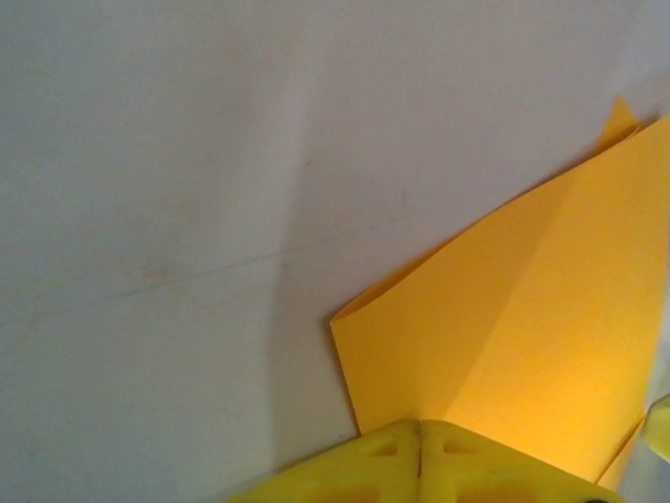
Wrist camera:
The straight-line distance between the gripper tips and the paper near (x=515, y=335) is 2.9 cm.
